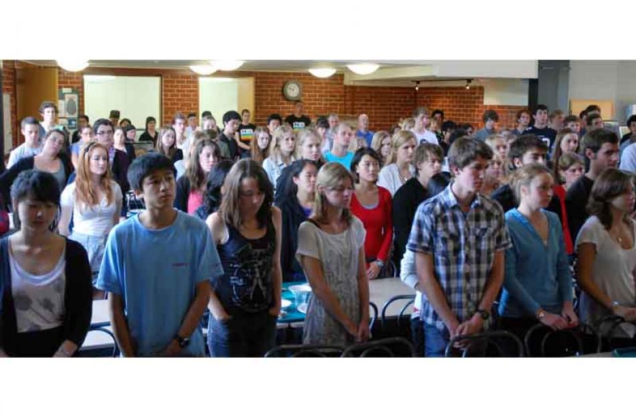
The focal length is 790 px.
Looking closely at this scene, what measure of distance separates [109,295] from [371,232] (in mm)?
2432

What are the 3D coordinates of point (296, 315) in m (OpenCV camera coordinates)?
(-0.11, 0.58, 4.26)

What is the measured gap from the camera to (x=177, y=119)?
1098 cm

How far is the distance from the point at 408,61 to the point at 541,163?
5.88 m

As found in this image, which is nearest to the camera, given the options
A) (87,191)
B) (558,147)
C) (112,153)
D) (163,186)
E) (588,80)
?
(163,186)

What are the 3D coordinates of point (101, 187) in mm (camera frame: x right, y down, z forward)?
(-1540, -143, 5625)

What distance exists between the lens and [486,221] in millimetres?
3822

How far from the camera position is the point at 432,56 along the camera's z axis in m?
4.28

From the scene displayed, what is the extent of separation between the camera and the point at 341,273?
3922mm

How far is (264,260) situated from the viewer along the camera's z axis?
381 cm

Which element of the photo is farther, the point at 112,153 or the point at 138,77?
the point at 138,77

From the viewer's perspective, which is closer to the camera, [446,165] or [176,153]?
[446,165]

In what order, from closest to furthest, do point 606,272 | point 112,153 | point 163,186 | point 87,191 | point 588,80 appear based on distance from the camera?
point 163,186 → point 606,272 → point 87,191 → point 112,153 → point 588,80

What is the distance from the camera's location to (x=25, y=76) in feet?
46.1

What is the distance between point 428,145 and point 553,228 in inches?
66.7

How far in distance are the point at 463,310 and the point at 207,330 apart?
1.28 metres

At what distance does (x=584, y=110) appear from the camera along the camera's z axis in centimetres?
1223

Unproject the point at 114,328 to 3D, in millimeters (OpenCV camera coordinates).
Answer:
(-884, 524, 3441)

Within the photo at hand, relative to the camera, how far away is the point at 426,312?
154 inches

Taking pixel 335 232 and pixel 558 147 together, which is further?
pixel 558 147

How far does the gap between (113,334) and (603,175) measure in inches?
106

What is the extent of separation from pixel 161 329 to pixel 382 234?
2.41 meters

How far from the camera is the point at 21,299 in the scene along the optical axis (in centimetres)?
327
